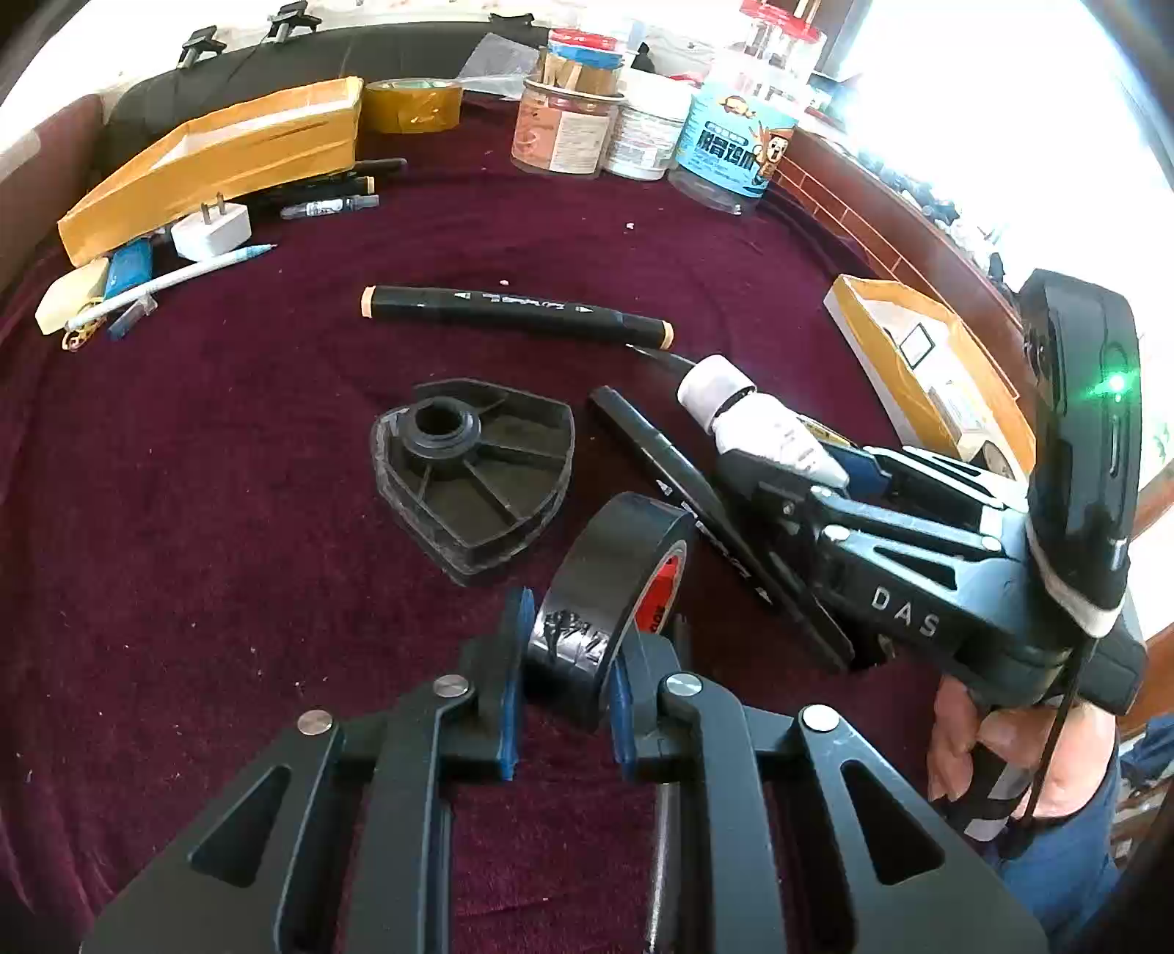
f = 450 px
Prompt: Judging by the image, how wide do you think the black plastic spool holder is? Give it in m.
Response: 0.064

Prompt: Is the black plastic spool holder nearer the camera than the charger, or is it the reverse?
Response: black plastic spool holder

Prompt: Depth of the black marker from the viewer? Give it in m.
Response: 0.188

